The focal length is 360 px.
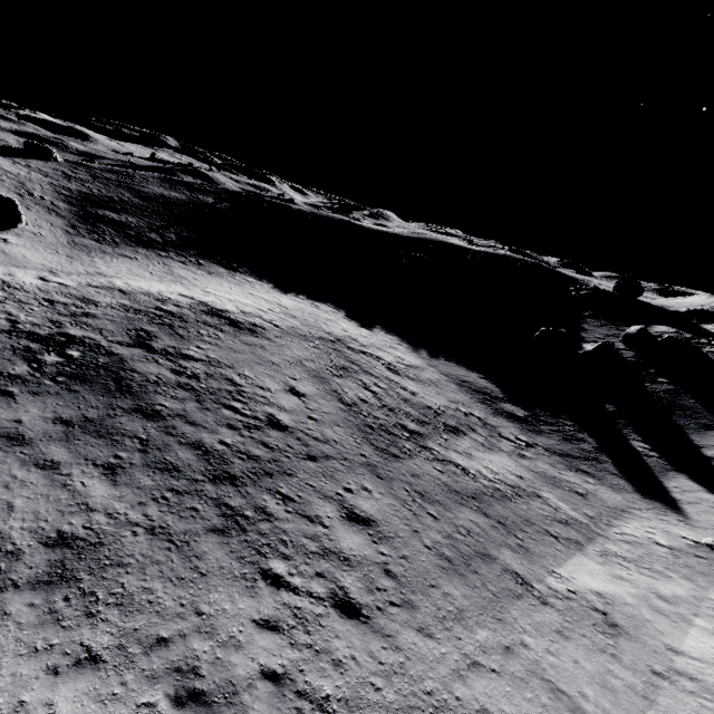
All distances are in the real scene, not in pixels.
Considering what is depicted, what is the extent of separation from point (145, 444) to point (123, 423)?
149 centimetres

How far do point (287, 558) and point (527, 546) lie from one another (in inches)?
380

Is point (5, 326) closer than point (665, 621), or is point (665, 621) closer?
point (665, 621)

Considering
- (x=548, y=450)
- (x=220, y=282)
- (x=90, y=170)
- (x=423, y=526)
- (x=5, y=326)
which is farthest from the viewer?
(x=90, y=170)

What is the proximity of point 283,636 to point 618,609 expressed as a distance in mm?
11621

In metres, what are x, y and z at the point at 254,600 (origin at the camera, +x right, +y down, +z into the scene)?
(-2.71, 6.46, 9.46)

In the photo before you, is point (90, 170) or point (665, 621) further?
point (90, 170)

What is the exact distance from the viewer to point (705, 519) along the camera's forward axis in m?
17.3

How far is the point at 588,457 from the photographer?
841 inches

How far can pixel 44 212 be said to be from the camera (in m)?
33.1

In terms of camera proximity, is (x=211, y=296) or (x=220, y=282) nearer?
(x=211, y=296)

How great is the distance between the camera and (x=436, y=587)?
11.4 metres

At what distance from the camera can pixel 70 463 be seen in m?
11.5

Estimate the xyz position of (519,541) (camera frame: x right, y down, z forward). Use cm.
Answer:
(653, 742, 1435)

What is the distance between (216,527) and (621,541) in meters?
17.2

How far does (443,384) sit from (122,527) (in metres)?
20.9

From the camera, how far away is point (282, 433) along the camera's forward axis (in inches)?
619

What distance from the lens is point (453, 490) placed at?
1588 centimetres

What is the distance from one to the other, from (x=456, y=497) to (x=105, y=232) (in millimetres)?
39540

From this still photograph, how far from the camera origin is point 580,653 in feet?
35.1

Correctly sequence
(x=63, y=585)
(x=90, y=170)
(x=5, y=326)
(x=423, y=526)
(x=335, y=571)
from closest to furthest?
(x=63, y=585)
(x=335, y=571)
(x=423, y=526)
(x=5, y=326)
(x=90, y=170)

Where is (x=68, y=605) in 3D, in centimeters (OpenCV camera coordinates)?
(-665, 572, 823)

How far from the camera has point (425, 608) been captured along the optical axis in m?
10.7
